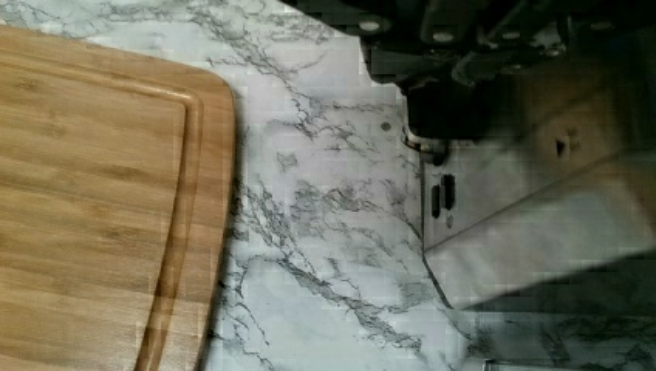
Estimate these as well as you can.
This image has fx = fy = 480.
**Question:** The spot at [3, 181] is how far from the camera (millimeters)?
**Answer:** 231mm

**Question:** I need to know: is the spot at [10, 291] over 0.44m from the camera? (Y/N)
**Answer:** N

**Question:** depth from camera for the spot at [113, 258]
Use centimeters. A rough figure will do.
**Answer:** 23cm

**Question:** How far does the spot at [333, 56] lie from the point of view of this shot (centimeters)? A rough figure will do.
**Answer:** 30cm

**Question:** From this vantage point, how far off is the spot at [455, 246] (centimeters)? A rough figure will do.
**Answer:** 20cm

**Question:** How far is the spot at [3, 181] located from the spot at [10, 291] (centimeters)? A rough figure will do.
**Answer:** 5cm

